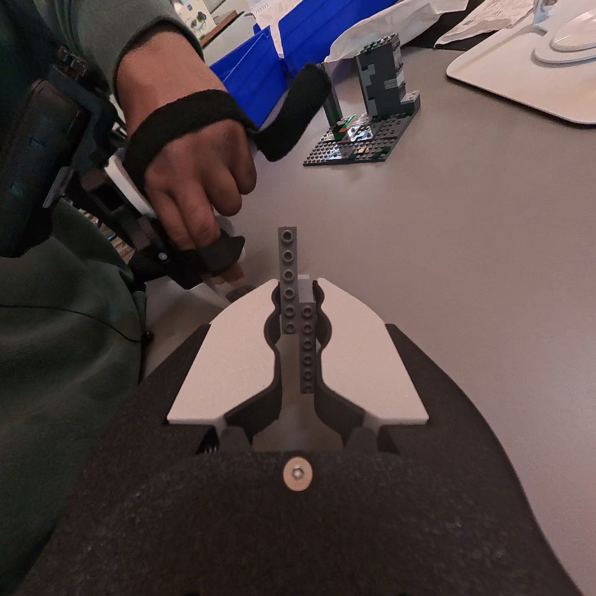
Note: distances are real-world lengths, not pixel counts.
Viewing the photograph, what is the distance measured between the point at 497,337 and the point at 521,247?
7.0cm

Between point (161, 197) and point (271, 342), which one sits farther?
point (161, 197)

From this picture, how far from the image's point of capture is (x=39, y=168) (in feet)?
0.475

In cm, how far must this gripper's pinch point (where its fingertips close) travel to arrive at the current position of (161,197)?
10.7

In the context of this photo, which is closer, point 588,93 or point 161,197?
point 161,197

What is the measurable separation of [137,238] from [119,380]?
7.32 inches

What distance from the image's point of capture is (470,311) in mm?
167

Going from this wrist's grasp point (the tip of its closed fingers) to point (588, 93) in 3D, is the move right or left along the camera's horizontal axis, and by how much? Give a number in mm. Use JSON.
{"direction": "right", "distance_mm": 236}

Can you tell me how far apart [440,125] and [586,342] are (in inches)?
10.02

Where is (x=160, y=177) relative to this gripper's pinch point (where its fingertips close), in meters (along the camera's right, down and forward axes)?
(-0.086, -0.067, 0.013)

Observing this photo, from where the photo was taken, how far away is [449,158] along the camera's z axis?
0.795ft

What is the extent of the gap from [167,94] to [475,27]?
0.415m

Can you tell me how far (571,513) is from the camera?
0.108 metres

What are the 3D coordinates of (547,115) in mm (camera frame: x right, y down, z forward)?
(215, -157, 215)

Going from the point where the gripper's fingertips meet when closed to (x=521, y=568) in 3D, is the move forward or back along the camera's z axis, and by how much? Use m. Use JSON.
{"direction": "back", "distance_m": 0.105}

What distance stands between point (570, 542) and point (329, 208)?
11.33 inches

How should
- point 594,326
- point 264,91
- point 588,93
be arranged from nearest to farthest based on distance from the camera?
point 594,326 → point 588,93 → point 264,91

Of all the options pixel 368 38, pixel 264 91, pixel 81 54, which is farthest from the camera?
pixel 264 91

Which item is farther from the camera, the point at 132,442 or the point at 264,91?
the point at 264,91

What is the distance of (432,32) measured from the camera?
1.267 feet

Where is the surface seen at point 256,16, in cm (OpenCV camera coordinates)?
(-10.0, -67.3, 59.8)

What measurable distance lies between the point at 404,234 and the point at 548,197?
97mm

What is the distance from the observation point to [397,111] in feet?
1.021

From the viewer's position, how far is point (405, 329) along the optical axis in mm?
181

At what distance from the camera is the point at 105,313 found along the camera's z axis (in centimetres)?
29.6

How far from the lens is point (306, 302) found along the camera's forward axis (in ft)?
0.369

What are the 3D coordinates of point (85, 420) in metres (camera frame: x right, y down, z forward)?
(-0.193, 0.112, 0.227)
